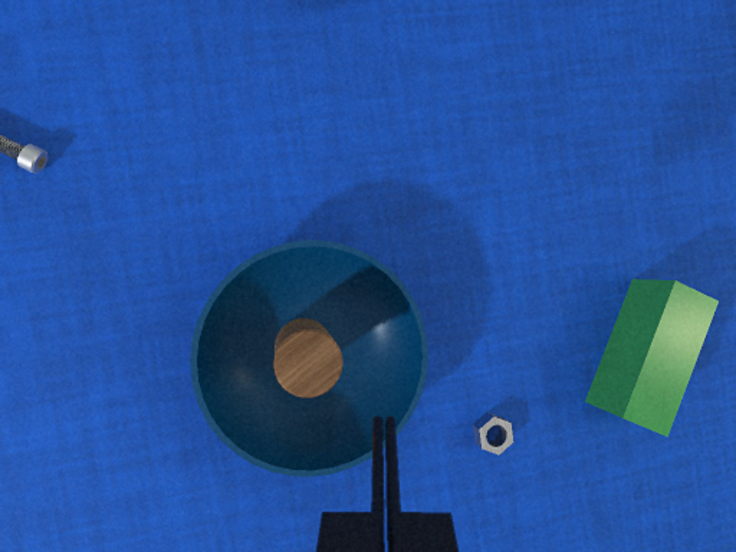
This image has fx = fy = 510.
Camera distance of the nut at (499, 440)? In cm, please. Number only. 29
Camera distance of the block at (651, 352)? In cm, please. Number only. 28
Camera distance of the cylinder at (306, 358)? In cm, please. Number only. 22
